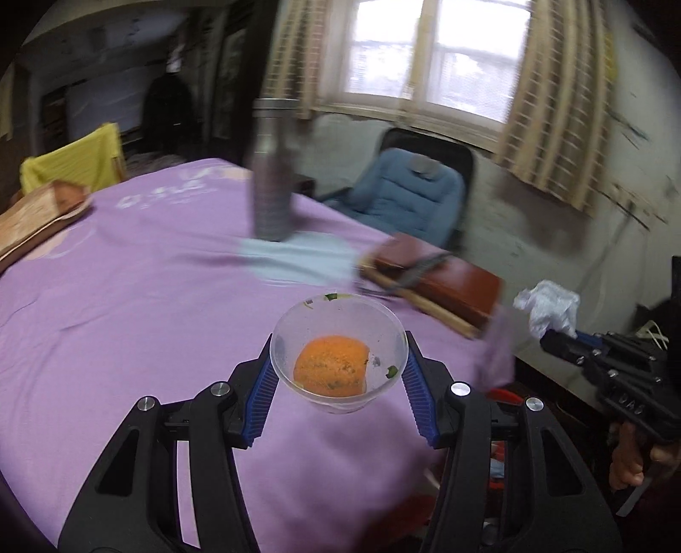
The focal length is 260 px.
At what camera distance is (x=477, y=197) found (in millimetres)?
932

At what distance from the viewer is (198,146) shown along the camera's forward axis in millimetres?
2071

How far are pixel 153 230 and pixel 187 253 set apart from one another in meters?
0.13

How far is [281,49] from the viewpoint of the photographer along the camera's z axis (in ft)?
3.32

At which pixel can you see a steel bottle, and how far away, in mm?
[273,170], 336 mm

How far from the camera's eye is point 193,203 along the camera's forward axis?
0.48 m

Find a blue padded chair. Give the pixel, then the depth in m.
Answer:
(409, 195), 1.024 m

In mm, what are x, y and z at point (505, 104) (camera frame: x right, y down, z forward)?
(652, -666, 730)

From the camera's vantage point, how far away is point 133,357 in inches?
7.49

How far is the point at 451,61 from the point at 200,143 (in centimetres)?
223.0

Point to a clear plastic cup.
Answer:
(341,340)

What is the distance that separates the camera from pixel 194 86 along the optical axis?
1686 mm

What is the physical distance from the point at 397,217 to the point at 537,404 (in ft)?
3.52

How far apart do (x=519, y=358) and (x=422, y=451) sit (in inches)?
47.92

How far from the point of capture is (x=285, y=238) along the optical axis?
392mm

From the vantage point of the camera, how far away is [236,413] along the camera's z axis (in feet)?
0.21

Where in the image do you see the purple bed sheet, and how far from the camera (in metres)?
(128, 297), 0.248 metres

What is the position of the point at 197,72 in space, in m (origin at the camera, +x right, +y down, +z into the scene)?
(-1.352, -1.875, 1.636)

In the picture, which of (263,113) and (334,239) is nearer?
(263,113)

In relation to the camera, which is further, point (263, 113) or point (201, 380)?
point (263, 113)

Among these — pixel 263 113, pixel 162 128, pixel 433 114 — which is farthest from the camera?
pixel 162 128

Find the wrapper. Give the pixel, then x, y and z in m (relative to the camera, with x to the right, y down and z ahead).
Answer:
(549, 304), at (0.152, 0.024, 0.146)
